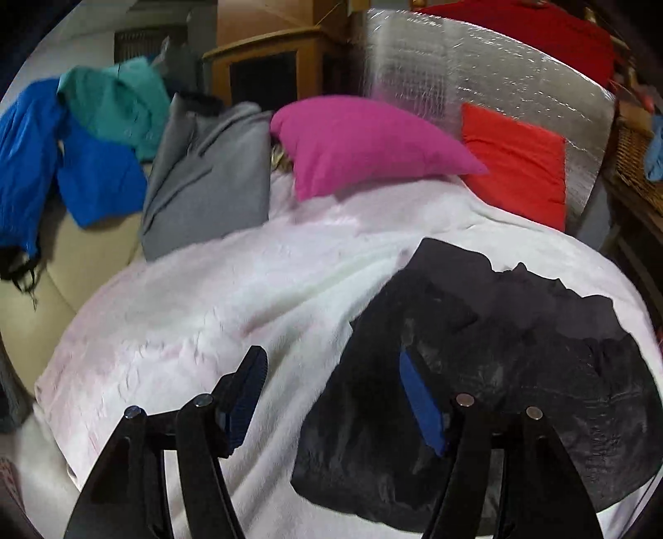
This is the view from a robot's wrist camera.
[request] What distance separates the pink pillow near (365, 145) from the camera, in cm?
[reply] roughly 36.1 cm
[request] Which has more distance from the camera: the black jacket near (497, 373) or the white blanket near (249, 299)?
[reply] the white blanket
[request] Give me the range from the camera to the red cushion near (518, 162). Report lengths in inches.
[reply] roughly 21.9 in
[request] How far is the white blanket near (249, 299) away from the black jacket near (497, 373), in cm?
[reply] roughly 29.5 cm
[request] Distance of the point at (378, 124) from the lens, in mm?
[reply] roughly 373 mm
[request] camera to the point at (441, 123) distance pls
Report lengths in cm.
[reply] roughly 70.6 cm
